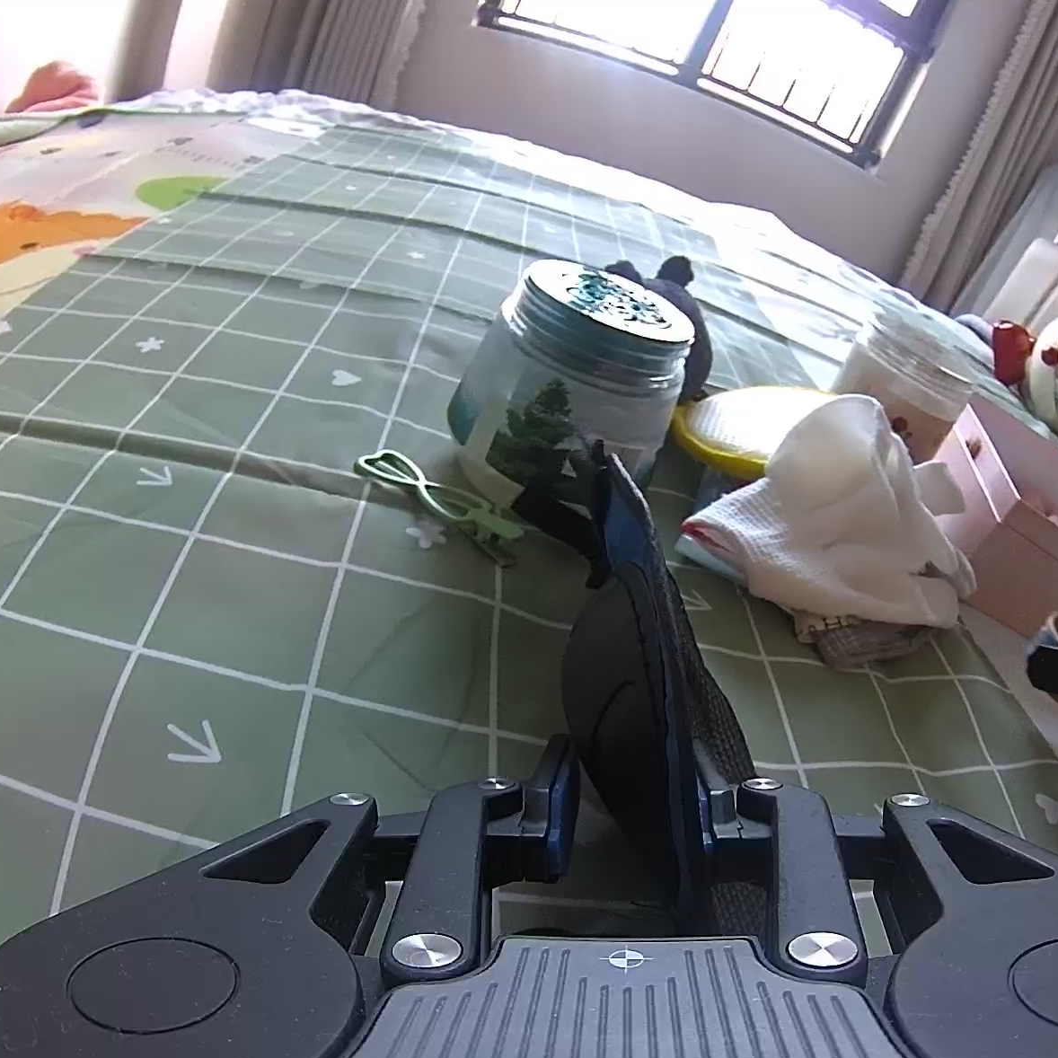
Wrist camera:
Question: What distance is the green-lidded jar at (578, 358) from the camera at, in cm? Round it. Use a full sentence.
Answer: From the viewpoint of this photo, the green-lidded jar at (578, 358) is 21 cm away.

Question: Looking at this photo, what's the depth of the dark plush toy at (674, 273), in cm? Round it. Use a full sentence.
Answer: From the viewpoint of this photo, the dark plush toy at (674, 273) is 32 cm away.

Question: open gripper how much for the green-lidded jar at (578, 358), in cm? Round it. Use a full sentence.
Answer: The width across the green-lidded jar at (578, 358) works out to 7 cm.

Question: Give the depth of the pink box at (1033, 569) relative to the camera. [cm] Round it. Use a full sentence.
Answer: The z-distance from the camera to the pink box at (1033, 569) is 31 cm.

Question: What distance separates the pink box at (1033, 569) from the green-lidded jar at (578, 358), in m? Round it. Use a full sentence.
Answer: The segment joining the pink box at (1033, 569) and the green-lidded jar at (578, 358) has a length of 0.26 m.

